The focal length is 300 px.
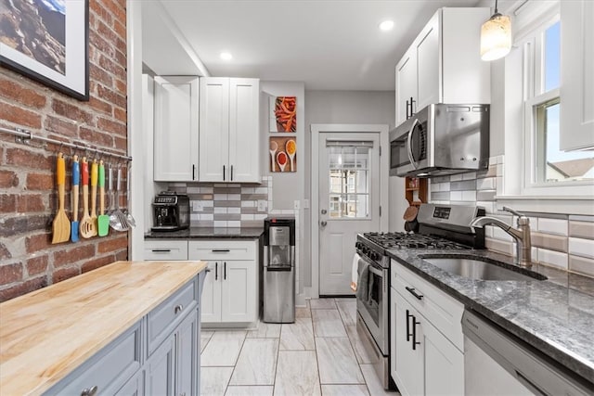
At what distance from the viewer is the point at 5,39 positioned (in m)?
0.92

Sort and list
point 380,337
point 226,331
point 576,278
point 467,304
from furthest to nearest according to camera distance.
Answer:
point 226,331 → point 380,337 → point 576,278 → point 467,304

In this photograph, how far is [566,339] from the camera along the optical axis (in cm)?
71

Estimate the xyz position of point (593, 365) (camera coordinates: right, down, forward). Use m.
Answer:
(0.59, 0.33, 0.61)

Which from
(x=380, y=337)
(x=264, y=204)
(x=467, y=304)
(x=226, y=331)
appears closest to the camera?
(x=467, y=304)

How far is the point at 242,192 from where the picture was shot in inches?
136

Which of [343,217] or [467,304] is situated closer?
[467,304]

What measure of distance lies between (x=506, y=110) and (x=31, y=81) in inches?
90.0

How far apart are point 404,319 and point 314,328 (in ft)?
4.45

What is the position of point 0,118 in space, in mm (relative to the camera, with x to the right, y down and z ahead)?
(-910, -245, 934)

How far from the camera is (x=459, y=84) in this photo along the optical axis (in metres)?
1.93

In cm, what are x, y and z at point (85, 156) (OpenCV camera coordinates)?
(-90, -18, 130)

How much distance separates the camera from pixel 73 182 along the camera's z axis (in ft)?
3.91

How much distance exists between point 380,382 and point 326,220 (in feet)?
6.60

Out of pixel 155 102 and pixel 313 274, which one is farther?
pixel 313 274

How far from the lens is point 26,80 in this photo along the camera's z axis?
1024mm

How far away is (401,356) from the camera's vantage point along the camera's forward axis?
1.78 meters

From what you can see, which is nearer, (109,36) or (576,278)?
(576,278)

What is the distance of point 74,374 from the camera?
65 centimetres

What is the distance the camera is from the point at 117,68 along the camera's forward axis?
1561mm

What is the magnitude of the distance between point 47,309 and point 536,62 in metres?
2.47

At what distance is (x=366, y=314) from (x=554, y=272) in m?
1.35

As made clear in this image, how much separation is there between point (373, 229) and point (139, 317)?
3.27m
